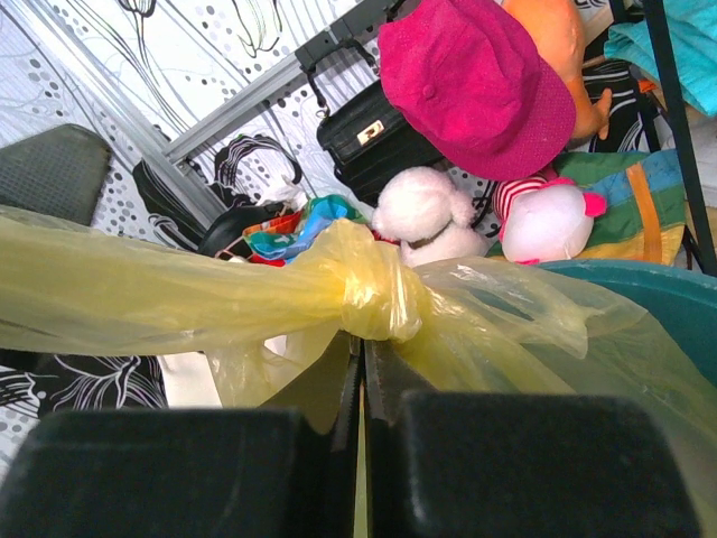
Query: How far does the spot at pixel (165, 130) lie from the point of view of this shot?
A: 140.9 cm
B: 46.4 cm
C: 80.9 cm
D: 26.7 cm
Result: C: 80.9 cm
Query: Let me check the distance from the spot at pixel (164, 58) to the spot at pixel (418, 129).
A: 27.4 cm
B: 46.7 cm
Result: B: 46.7 cm
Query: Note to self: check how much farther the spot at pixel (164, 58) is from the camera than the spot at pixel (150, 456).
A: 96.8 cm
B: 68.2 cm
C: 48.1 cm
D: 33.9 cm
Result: B: 68.2 cm
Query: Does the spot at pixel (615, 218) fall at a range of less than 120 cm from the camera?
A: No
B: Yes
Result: B: Yes
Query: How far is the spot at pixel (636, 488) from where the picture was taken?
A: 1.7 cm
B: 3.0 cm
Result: B: 3.0 cm
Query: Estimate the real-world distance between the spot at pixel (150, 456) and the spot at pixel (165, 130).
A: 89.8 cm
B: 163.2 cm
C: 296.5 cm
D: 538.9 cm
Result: A: 89.8 cm
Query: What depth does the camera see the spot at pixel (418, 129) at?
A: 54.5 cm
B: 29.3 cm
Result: A: 54.5 cm
